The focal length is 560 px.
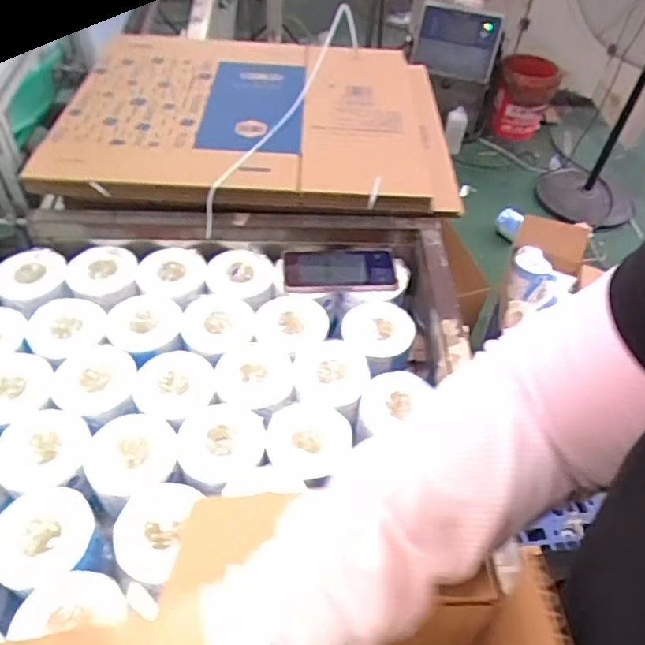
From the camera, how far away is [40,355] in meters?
0.70

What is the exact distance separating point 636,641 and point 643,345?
0.393ft

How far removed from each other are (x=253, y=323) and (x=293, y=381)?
4.37 inches

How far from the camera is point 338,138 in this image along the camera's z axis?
0.97 meters

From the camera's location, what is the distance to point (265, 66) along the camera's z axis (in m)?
1.09

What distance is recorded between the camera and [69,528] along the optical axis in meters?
0.57

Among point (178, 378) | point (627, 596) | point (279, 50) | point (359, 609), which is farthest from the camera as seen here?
point (279, 50)

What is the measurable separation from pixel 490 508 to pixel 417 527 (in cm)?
4.1

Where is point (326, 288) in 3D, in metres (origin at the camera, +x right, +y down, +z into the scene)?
(0.005, -0.049, 0.798)

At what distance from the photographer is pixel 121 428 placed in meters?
0.64

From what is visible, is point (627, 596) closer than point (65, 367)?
Yes

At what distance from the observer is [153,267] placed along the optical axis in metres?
0.81

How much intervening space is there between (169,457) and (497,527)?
0.42 meters

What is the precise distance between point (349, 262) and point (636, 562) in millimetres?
673

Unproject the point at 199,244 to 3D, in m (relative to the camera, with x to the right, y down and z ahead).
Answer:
(-0.186, -0.117, 0.839)

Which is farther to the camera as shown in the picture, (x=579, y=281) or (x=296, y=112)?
(x=579, y=281)

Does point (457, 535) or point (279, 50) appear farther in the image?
point (279, 50)

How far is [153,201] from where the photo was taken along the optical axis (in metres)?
0.80

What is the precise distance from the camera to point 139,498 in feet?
1.93

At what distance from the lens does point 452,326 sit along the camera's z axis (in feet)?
2.32

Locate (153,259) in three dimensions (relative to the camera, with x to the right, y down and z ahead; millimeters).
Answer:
(-250, -93, 823)

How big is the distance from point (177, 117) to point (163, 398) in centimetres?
49.2

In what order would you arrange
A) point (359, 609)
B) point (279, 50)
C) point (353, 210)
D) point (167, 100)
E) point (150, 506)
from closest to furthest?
point (359, 609) → point (150, 506) → point (353, 210) → point (167, 100) → point (279, 50)
